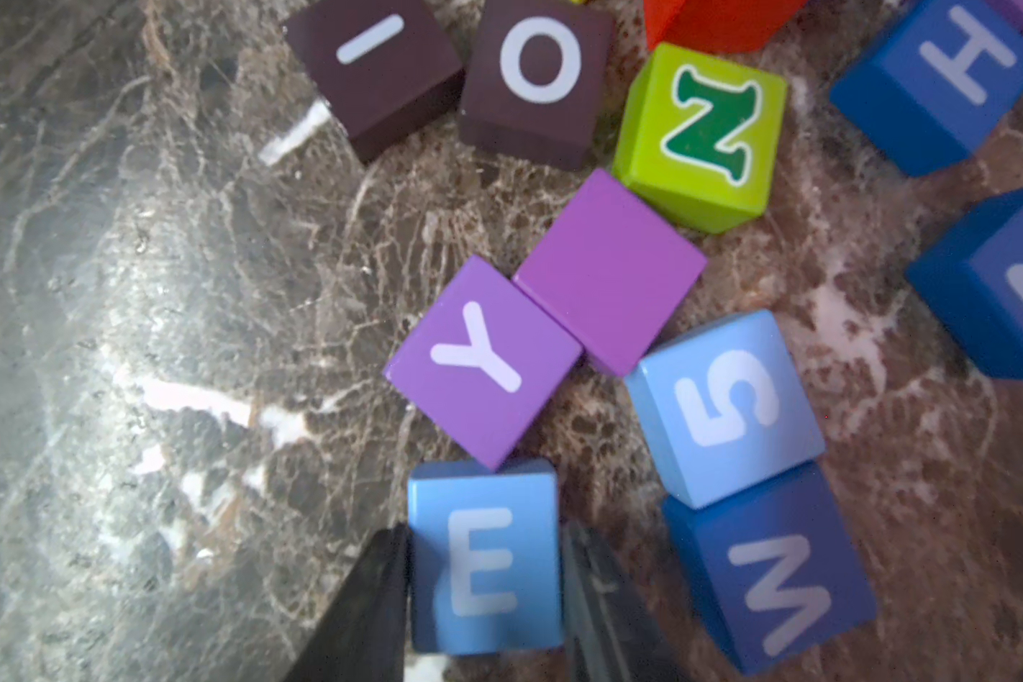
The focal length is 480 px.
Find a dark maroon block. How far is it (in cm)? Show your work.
Location: (534, 86)
Endpoints: (471, 61), (600, 93)
Apparent size = sqrt((600 - 471)^2 + (93 - 61)^2) = 133 px
Physical size: about 2.9 cm
Depth = focal length * physical size / apparent size = 480 * 2.9 / 133 = 10.5 cm
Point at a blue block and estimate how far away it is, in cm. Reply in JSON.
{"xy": [716, 392], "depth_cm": 9.8}
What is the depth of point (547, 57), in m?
0.105
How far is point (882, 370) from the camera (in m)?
0.116
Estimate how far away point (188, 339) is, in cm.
11.0
